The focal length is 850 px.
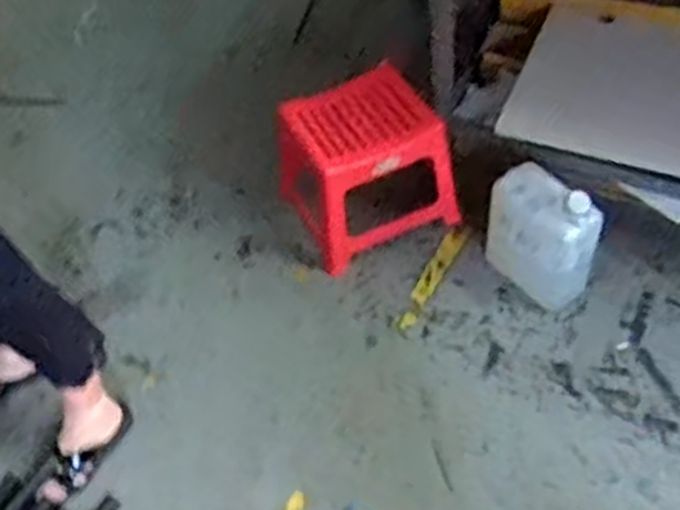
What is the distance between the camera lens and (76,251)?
5.782 feet

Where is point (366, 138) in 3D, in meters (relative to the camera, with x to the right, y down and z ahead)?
(0.049, -0.218, 1.590)

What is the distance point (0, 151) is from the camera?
5.977 feet

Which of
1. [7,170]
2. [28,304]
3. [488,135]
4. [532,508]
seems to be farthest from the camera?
[7,170]

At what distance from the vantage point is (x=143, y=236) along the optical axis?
6.046ft

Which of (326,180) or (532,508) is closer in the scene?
(532,508)

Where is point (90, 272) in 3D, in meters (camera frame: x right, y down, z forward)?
(-0.527, 0.037, 1.779)

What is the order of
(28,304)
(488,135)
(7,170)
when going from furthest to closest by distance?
(7,170)
(488,135)
(28,304)

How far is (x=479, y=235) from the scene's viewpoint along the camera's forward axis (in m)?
1.658

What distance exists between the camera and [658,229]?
1.573m

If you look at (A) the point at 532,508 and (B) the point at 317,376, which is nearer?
(A) the point at 532,508

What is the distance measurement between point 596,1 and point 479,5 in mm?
198

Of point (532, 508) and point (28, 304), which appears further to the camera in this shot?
point (532, 508)

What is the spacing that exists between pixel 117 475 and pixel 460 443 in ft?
1.961

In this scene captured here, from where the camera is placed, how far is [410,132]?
157.4 centimetres

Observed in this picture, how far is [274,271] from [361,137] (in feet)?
1.046

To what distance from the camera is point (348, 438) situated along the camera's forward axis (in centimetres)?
147.2

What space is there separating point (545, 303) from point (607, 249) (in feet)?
0.540

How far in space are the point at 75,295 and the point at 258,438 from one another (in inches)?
20.81

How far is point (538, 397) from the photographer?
1.493m

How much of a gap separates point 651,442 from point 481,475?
0.286 metres

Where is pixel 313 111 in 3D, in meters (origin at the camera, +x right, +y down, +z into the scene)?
(-0.050, -0.268, 1.583)

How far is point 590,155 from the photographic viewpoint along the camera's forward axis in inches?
58.35
